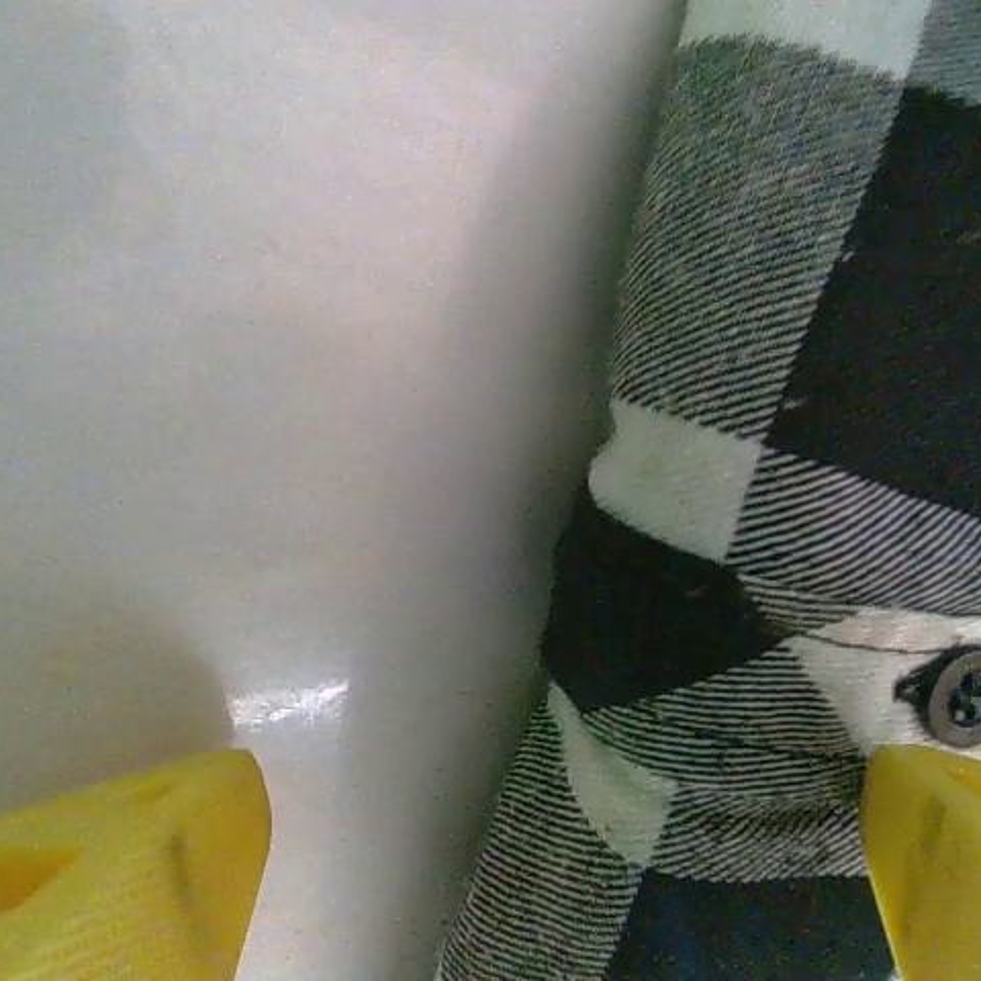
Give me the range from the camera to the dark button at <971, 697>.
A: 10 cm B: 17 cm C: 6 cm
A
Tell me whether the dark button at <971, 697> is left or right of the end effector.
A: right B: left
A
